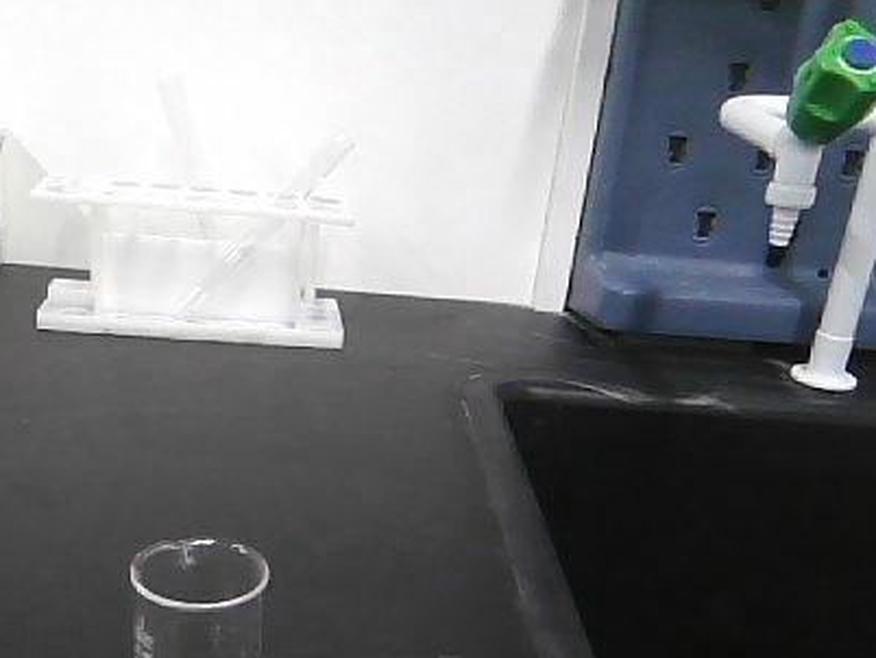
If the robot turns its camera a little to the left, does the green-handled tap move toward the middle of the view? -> no
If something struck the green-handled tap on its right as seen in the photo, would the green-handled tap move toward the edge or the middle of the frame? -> the middle
